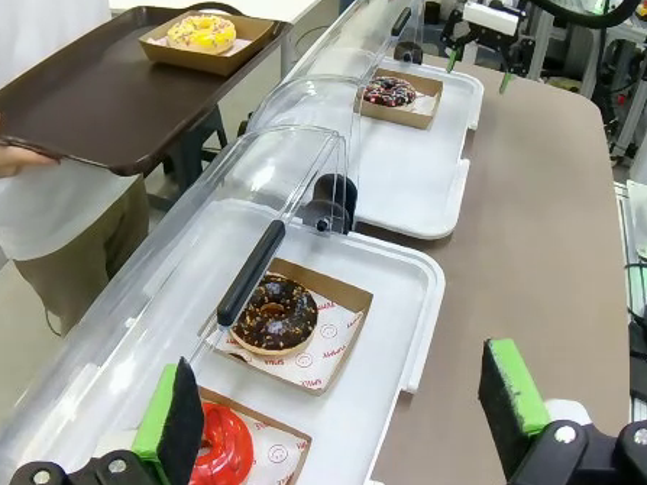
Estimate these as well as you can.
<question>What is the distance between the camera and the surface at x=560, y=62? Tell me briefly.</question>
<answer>The distance between the lens and the surface at x=560, y=62 is 268.5 centimetres.</answer>
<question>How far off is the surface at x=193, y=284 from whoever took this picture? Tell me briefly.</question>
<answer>The surface at x=193, y=284 is at a depth of 56.3 centimetres.</answer>
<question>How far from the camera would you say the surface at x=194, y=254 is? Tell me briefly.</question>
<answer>The surface at x=194, y=254 is at a depth of 59.2 centimetres.</answer>
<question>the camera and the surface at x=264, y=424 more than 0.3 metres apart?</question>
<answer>Yes</answer>
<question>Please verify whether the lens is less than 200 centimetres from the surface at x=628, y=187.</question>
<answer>Yes</answer>
